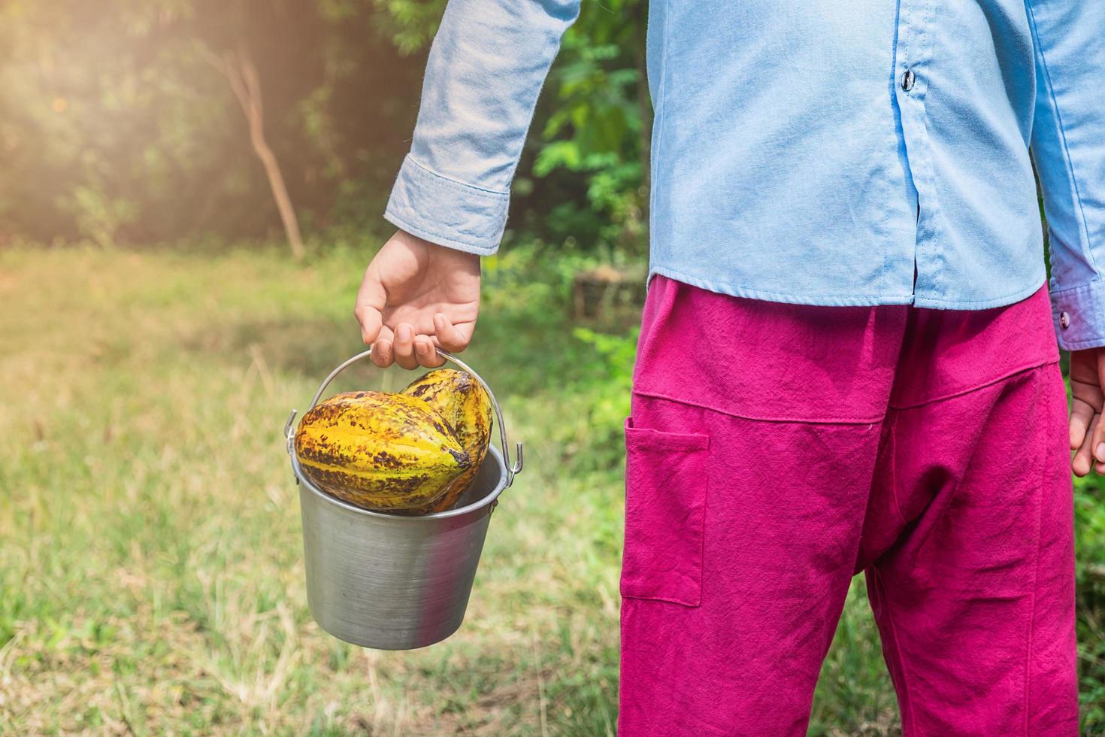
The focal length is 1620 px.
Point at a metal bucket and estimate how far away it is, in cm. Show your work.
Position in the image: (397, 553)
Opposite edges: (326, 630), (503, 426)
Span in the image = √((503 - 326)² + (630 - 426)²) = 270 px
Actual span ≈ 24.3 cm
Distance from the camera = focal length · actual span / span in the image = 1620 · 24.3 / 270 = 145.8 cm
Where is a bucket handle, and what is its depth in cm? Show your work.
Position in the image: (448, 357)
Opposite edges: (315, 392), (521, 443)
Span in the image = √((521 - 315)² + (443 - 392)²) = 212 px
Actual span ≈ 20.0 cm
Distance from the camera = focal length · actual span / span in the image = 1620 · 20.0 / 212 = 152.8 cm
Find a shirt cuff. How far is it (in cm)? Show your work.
Position in the image: (446, 210)
Opposite edges: (392, 189), (502, 231)
Span in the image = √((502 - 392)² + (231 - 189)²) = 118 px
Actual span ≈ 10.0 cm
Distance from the camera = focal length · actual span / span in the image = 1620 · 10.0 / 118 = 137.3 cm
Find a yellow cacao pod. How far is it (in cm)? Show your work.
Position in the image: (379, 451)
Opposite edges: (295, 435), (470, 466)
Span in the image = √((470 - 295)² + (466 - 435)²) = 178 px
Actual span ≈ 15.1 cm
Distance from the camera = focal length · actual span / span in the image = 1620 · 15.1 / 178 = 137.4 cm
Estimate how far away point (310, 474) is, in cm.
143.6
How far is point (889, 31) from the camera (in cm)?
123.0
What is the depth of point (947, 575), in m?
1.326
